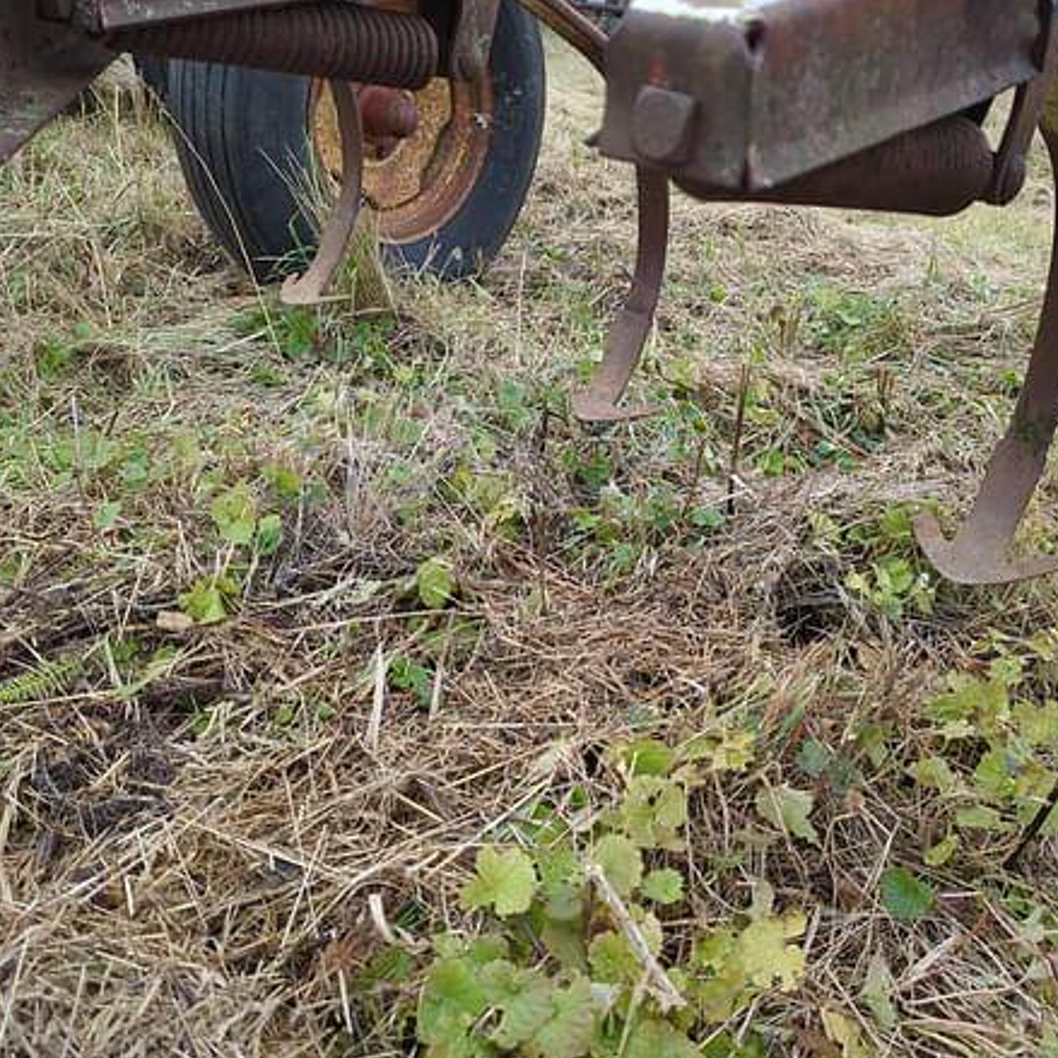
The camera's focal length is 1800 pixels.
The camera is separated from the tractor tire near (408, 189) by 10 feet.
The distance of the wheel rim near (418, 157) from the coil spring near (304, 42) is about 4 feet.
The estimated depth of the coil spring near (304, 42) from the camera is 6 feet.
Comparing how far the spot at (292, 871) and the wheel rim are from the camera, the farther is the wheel rim.
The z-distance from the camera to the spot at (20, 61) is 5 feet.
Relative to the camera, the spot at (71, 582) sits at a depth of 7 feet.
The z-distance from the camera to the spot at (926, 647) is 7 feet.
